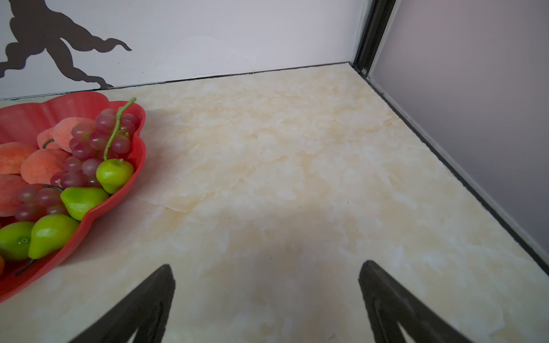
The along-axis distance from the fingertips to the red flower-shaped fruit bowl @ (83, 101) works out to 0.208 m.
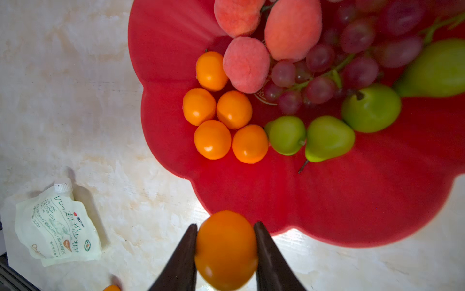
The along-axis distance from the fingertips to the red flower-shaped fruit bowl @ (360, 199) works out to 0.018 m.
